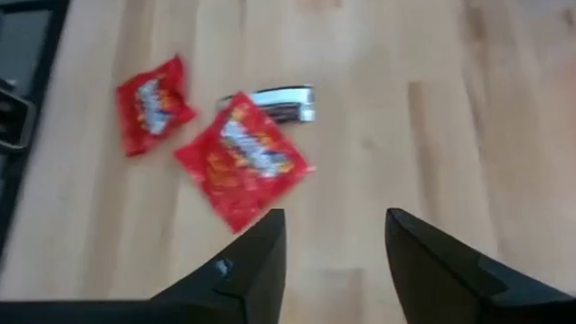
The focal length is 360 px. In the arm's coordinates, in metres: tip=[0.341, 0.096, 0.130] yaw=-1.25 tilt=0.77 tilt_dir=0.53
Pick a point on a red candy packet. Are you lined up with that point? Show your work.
Red candy packet: pixel (243, 162)
Where the gripper would land if it went straight down: (368, 272)
Gap right in the image ~ -0.085 m
Gap up in the image ~ 0.078 m
Image right, in the arm's axes = (cos(yaw), sin(yaw)) = (cos(-1.25), sin(-1.25)) = (0.315, -0.949)
Image up, in the arm's axes = (-sin(yaw), cos(yaw)) = (0.949, 0.315)
Move = gap right * image right + gap up * image up = -0.085 * (0.315, -0.949) + 0.078 * (0.949, 0.315) = (0.047, 0.105) m
Target = tip + move = (0.341, 0.096) + (0.047, 0.105) = (0.388, 0.201) m
Distance to move = sqrt(0.047**2 + 0.105**2) = 0.115 m
Lined up (within 0.02 m)? 0.115 >= 0.02, so no
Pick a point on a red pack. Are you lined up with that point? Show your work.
Red pack: pixel (155, 110)
Where the gripper would land if it went straight down: (368, 272)
Gap right in the image ~ -0.156 m
Gap up in the image ~ 0.121 m
Image right, in the arm's axes = (cos(yaw), sin(yaw)) = (cos(-1.25), sin(-1.25)) = (0.315, -0.949)
Image up, in the arm's axes = (-sin(yaw), cos(yaw)) = (0.949, 0.315)
Move = gap right * image right + gap up * image up = -0.156 * (0.315, -0.949) + 0.121 * (0.949, 0.315) = (0.066, 0.186) m
Target = tip + move = (0.341, 0.096) + (0.066, 0.186) = (0.407, 0.282) m
Distance to move = sqrt(0.066**2 + 0.186**2) = 0.197 m
Lined up (within 0.02 m)? 0.197 >= 0.02, so no
